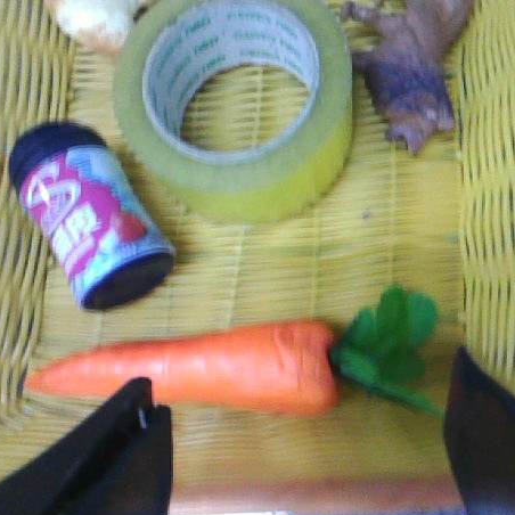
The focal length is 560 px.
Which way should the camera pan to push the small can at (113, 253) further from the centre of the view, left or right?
right
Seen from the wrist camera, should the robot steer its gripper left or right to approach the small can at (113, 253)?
left
